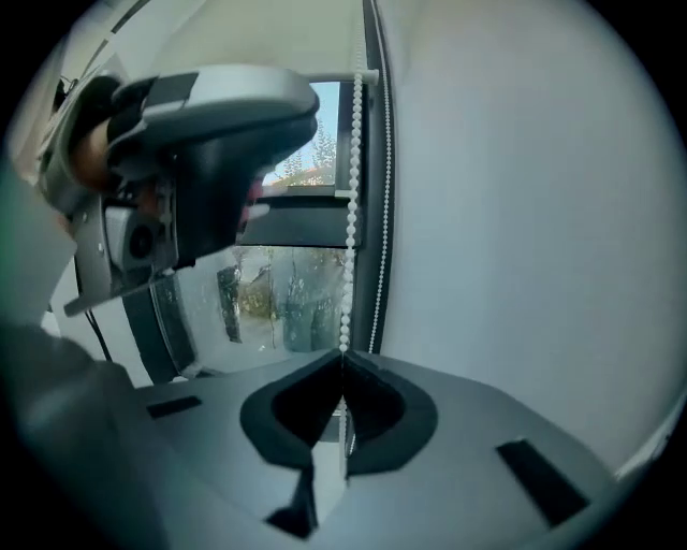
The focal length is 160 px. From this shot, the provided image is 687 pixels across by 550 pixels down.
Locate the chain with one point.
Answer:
(353, 216)

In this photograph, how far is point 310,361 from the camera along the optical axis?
8.7 centimetres

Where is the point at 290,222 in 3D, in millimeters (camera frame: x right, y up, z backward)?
(-86, 81, -250)

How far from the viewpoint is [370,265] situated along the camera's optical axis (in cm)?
20.6

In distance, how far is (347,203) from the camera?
0.25m

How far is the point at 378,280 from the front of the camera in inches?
8.21

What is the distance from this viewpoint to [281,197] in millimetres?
231

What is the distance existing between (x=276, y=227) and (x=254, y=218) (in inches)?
1.71

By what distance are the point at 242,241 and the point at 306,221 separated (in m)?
0.12

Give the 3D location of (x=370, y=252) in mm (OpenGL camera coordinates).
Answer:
(35, 25, -202)

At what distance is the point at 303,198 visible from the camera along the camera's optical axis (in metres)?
0.23

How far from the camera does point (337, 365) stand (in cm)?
9.4

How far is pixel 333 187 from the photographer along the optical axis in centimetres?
22.7
